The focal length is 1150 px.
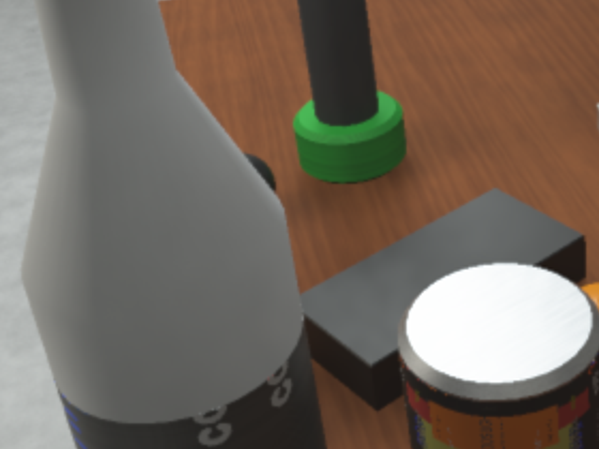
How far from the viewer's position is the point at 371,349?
0.53 meters

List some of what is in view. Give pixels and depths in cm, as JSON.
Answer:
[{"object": "can", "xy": [508, 430], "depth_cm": 38.7}, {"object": "box", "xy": [403, 270], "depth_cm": 57.8}]

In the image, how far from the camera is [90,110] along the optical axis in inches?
11.95

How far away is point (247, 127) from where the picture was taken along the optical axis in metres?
0.79

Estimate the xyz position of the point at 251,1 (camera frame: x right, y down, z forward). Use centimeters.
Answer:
(-4.1, -19.0, 97.7)

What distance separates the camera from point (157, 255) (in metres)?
0.31

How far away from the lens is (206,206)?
31.4cm

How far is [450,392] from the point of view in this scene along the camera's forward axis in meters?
0.39

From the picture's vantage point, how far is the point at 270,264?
1.075ft

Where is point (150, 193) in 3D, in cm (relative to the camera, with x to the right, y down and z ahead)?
(-3.8, -0.8, 30.7)

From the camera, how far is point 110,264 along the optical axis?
31.0cm
